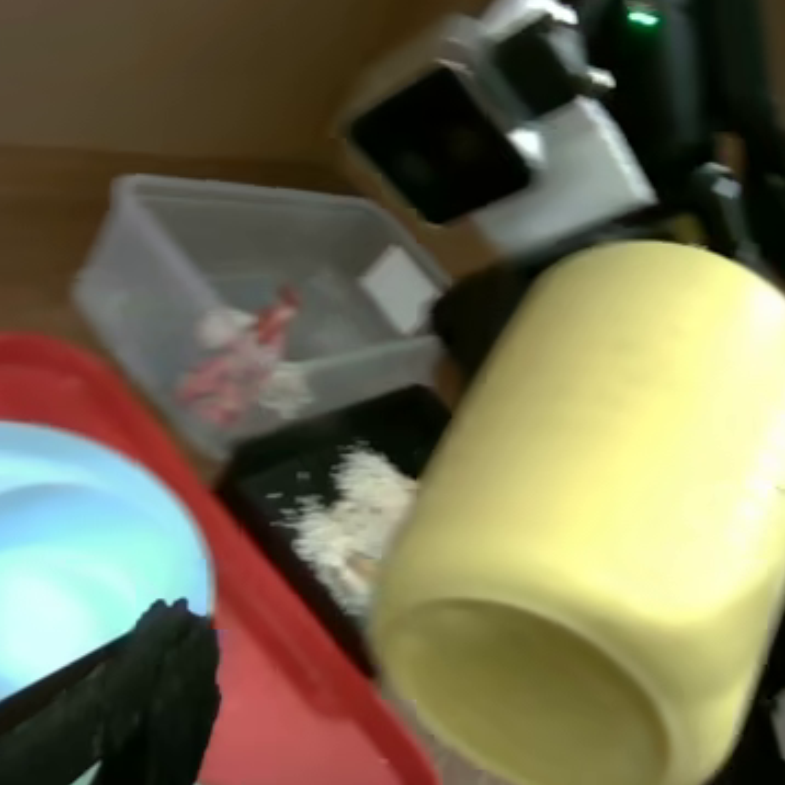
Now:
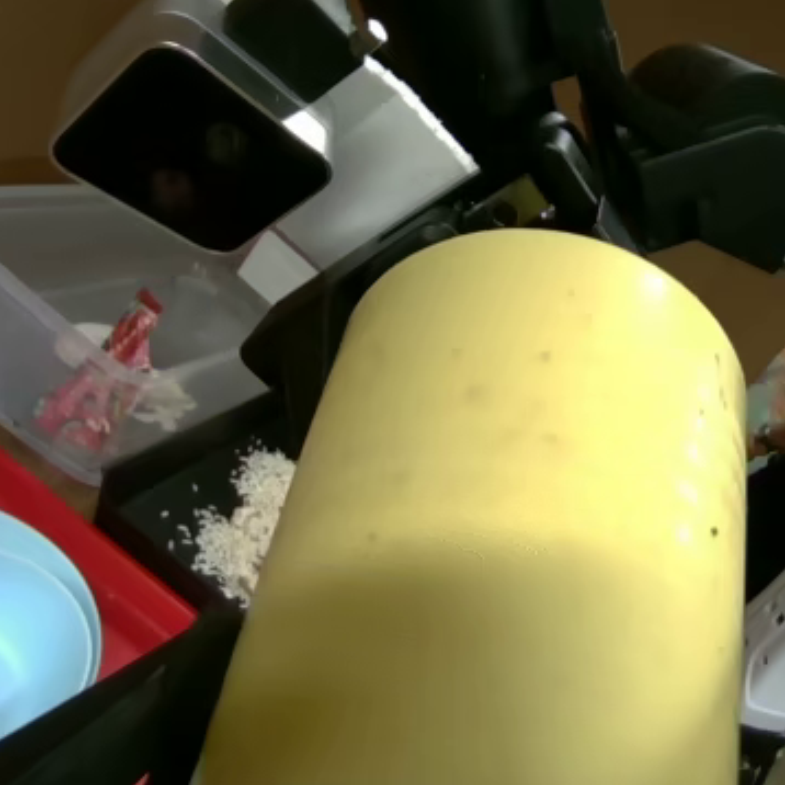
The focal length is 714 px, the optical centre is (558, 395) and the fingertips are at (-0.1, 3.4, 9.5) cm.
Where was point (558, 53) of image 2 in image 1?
[731, 110]
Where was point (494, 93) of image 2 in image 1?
[666, 138]
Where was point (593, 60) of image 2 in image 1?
[761, 117]
